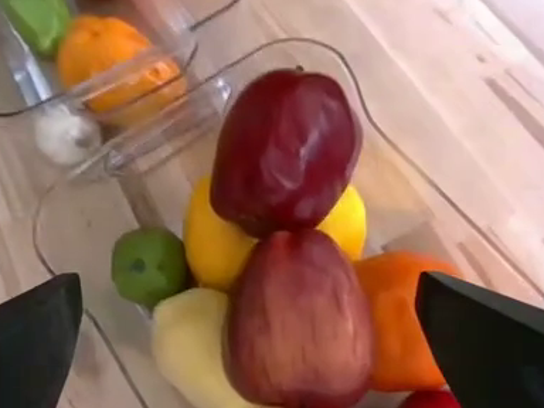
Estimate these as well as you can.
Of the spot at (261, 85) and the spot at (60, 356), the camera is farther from the spot at (261, 85).
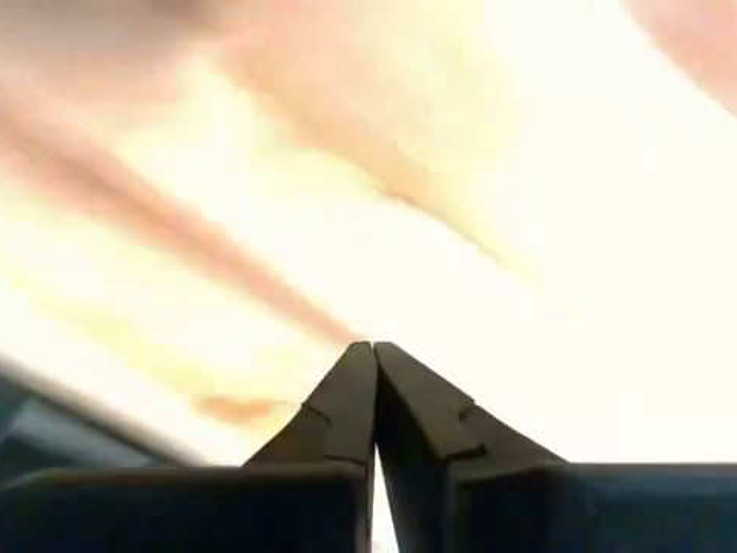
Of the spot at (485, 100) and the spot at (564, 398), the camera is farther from the spot at (564, 398).
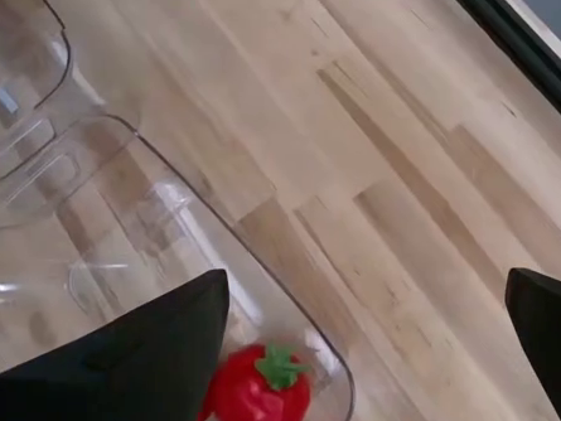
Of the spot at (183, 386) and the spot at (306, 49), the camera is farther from the spot at (306, 49).
